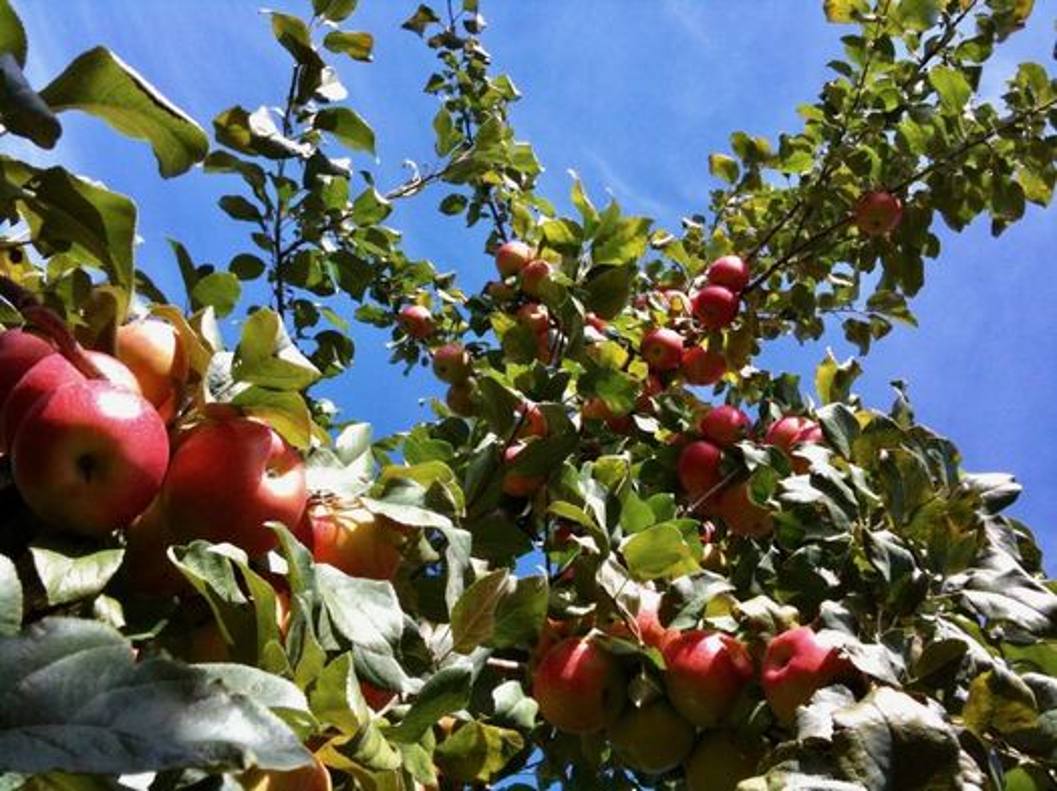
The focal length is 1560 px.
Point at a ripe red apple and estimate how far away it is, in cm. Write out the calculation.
Location: (89, 457)
Edge pixels: (21, 492), (162, 421)
Apparent span = √((162 - 21)² + (492 - 421)²) = 158 px
Actual span ≈ 7.0 cm
Distance from the camera = focal length · actual span / apparent span = 1560 · 7.0 / 158 = 69.1 cm
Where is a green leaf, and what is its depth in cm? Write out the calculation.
Location: (129, 107)
Edge pixels: (67, 69), (204, 155)
Apparent span = √((204 - 67)² + (155 - 69)²) = 162 px
Actual span ≈ 7.9 cm
Distance from the camera = focal length · actual span / apparent span = 1560 · 7.9 / 162 = 76.1 cm
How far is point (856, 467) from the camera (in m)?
1.08
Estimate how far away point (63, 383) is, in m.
0.71
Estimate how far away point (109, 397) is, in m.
0.71
